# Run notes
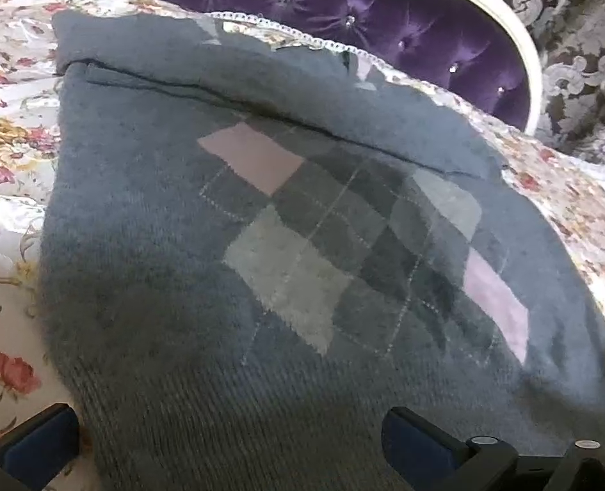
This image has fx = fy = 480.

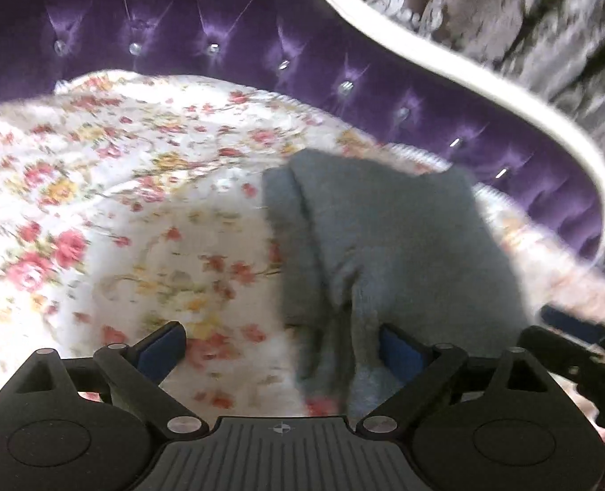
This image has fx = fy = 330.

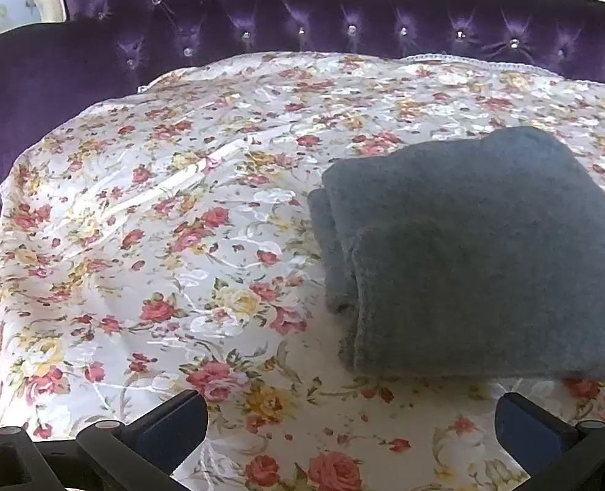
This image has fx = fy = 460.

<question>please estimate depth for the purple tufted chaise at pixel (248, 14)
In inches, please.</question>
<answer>28.6in</answer>
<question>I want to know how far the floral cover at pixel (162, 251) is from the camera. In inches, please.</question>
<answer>12.9in</answer>
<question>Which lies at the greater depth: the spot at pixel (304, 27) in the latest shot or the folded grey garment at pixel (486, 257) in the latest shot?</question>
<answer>the spot at pixel (304, 27) in the latest shot</answer>
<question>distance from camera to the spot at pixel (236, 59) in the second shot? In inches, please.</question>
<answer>14.7in</answer>
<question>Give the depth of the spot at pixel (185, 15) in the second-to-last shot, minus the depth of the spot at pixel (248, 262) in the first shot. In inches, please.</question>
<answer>5.1in</answer>
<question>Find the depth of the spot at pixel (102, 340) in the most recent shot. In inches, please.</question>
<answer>8.9in</answer>
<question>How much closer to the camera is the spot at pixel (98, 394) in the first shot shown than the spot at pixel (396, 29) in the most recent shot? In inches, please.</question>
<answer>23.1in</answer>
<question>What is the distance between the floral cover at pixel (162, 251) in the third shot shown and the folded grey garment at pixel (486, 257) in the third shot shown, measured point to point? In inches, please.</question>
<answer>8.8in</answer>
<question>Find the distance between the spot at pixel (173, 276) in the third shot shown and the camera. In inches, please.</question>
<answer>11.4in</answer>
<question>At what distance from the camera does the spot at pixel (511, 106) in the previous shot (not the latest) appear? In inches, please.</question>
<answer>15.7in</answer>
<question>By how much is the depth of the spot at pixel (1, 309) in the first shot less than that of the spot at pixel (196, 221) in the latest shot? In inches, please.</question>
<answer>8.2in</answer>
